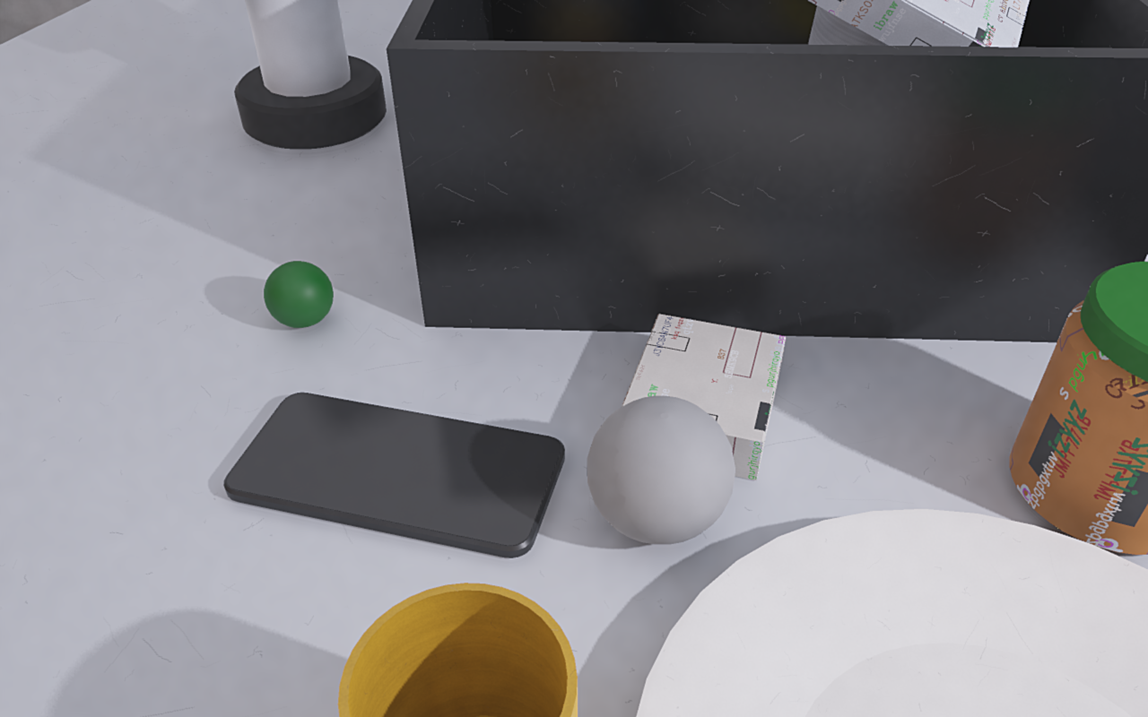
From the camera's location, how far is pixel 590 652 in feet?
1.249

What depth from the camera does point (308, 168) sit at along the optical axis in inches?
27.80

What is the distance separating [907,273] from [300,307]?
1.127 ft

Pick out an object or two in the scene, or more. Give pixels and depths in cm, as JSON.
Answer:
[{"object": "ball", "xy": [298, 294], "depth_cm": 52.5}]

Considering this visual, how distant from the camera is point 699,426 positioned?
1.291 ft

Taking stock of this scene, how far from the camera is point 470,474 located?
44.7cm

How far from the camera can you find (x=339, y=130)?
72.5 cm

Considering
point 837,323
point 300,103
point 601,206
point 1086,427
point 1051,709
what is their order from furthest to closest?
point 300,103
point 837,323
point 601,206
point 1086,427
point 1051,709

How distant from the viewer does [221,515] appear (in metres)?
0.439

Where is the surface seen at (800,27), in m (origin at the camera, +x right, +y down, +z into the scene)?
(0.176, -0.257, 0.712)

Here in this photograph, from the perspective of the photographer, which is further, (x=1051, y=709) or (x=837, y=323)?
(x=837, y=323)

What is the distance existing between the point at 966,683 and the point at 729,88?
285mm

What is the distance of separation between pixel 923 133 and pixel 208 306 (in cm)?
42.4

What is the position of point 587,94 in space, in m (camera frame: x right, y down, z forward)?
(0.007, -0.130, 0.453)

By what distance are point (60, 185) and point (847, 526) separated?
61.3cm

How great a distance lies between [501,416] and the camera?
49.1 cm

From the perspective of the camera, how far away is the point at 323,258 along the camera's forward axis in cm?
60.9

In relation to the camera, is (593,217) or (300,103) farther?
(300,103)
